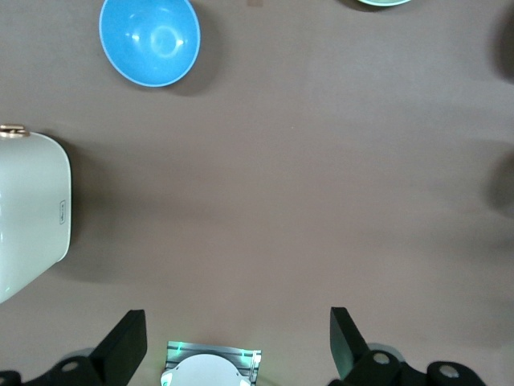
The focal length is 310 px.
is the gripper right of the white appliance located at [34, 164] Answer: Yes
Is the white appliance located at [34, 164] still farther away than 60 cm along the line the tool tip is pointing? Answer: No
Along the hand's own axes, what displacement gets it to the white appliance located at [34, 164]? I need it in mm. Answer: 308 mm to the left, 83 mm up, 280 mm forward
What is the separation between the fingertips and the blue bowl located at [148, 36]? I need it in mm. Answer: Approx. 447 mm
